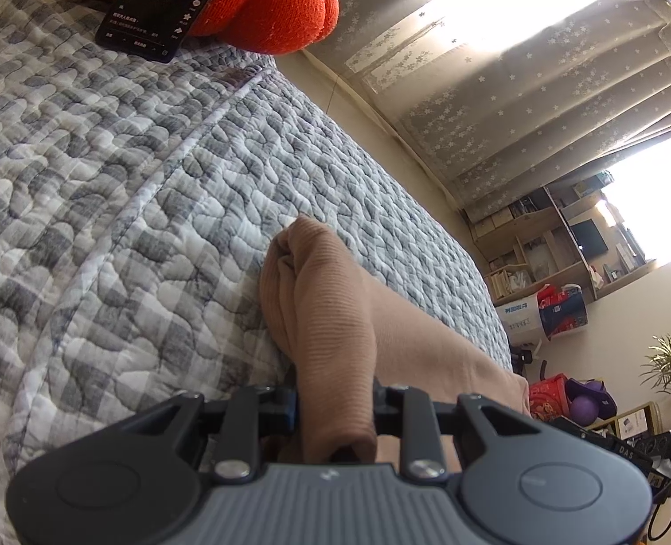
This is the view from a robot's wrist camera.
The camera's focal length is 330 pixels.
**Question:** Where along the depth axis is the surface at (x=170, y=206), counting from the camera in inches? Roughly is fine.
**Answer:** 6

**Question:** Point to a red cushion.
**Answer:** (x=267, y=13)

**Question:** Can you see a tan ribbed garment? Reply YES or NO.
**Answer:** YES.

